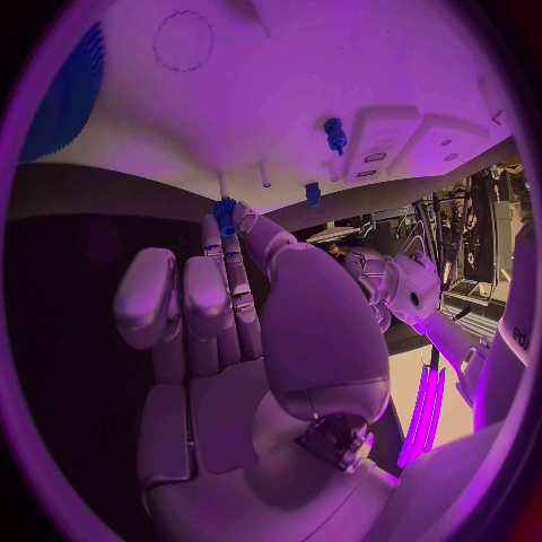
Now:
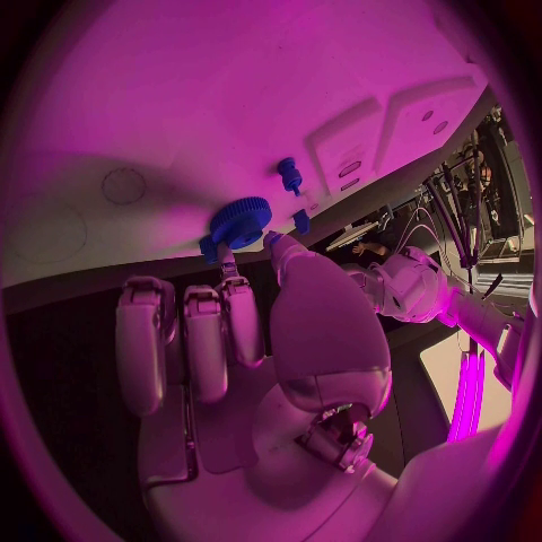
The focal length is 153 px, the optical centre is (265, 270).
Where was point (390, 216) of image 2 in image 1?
[372, 226]
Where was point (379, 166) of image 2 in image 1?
[393, 169]
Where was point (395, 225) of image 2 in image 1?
[375, 236]
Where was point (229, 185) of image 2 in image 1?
[281, 115]
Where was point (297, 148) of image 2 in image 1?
[353, 113]
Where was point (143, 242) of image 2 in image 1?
[155, 146]
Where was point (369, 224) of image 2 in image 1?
[351, 228]
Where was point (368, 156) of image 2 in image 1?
[393, 153]
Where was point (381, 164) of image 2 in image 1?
[395, 167]
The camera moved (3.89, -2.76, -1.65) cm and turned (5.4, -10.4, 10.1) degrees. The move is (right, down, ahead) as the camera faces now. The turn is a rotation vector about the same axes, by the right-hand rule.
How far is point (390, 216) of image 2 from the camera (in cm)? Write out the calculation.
Match in image 1: (372, 226)
Lens distortion: too large to triangulate
Estimated depth ≈ 104.5 cm
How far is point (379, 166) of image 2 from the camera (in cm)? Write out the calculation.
Match in image 1: (393, 169)
Lens distortion: too large to triangulate
Estimated depth ≈ 14.9 cm
